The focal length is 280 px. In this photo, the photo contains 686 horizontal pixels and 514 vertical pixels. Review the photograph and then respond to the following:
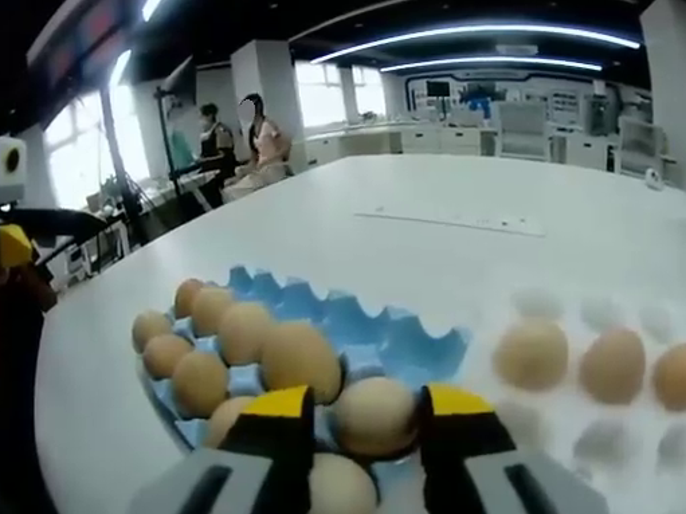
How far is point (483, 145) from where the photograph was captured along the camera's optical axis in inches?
82.11

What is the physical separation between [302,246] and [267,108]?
4.128m

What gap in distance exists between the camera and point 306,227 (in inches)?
17.27

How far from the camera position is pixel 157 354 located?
0.146 m

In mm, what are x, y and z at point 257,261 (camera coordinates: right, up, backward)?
(-113, -5, -359)

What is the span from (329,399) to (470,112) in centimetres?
280.3

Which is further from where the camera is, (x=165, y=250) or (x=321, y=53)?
(x=321, y=53)

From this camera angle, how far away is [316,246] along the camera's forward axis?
0.368 metres

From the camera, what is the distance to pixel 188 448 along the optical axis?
13.0 cm

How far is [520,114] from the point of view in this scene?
1695 millimetres

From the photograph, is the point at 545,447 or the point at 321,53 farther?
the point at 321,53

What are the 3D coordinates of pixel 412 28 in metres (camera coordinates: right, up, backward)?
(1.086, 3.917, -3.537)

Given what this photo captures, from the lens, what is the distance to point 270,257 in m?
0.364

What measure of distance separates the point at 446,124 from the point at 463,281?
95.88 inches

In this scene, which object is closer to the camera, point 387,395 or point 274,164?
point 387,395

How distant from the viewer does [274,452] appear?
59mm

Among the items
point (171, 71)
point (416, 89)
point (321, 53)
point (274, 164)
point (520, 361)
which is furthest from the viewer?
point (416, 89)

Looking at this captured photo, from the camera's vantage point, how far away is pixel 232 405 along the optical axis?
11.0 centimetres

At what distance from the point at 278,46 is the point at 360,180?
4362 mm

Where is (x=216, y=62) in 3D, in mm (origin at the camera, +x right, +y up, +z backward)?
(-2309, 3396, -3729)

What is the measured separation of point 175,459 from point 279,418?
0.126 m

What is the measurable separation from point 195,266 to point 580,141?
2551 millimetres

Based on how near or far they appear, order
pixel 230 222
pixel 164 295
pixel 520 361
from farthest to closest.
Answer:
pixel 230 222 > pixel 164 295 > pixel 520 361
